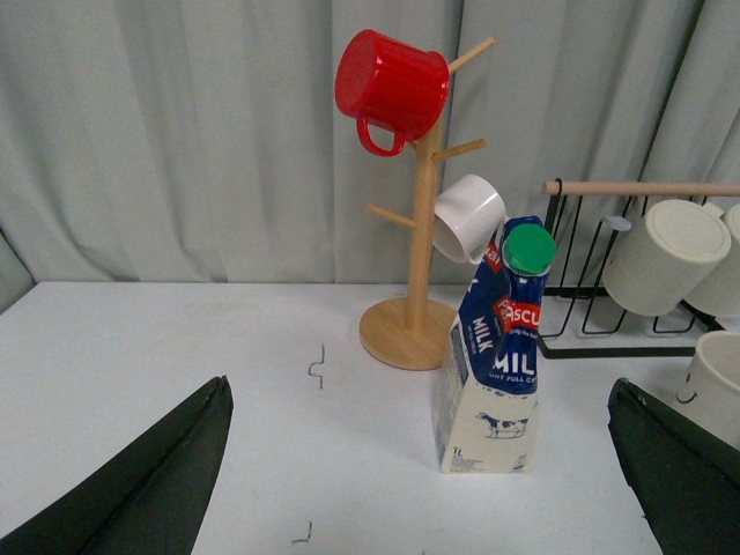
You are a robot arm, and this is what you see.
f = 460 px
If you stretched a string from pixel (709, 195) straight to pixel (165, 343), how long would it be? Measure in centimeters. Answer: 61.5 cm
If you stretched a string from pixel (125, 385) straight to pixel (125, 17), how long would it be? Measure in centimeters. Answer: 35.4 cm
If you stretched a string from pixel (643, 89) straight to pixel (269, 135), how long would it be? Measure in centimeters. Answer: 39.9 cm
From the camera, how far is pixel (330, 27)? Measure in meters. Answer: 0.447 m
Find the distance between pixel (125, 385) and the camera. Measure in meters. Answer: 0.464 m
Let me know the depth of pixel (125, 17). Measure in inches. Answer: 16.8 in
